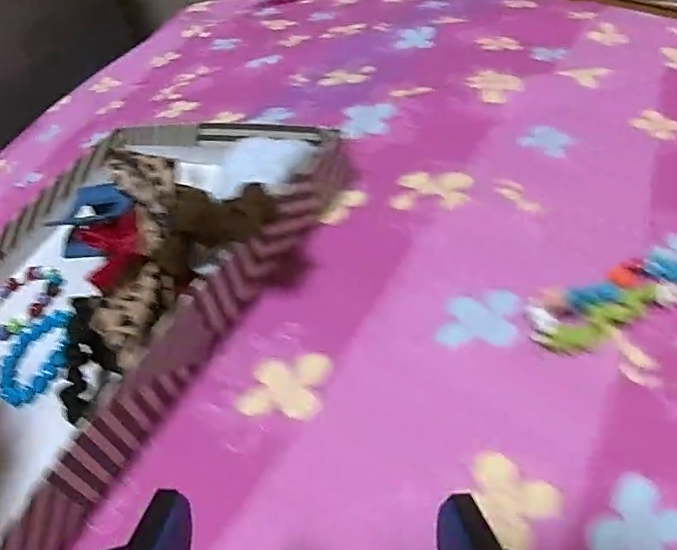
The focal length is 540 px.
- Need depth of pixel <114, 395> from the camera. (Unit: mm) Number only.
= 204
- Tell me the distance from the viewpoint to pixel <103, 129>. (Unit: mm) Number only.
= 552
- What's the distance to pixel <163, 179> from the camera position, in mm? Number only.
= 307
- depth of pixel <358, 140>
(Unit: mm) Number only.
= 378
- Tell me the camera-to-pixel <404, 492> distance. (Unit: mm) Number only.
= 184
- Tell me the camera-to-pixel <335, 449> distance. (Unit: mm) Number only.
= 204
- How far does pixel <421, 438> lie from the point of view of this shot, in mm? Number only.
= 199
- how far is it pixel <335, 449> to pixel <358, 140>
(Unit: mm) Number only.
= 241
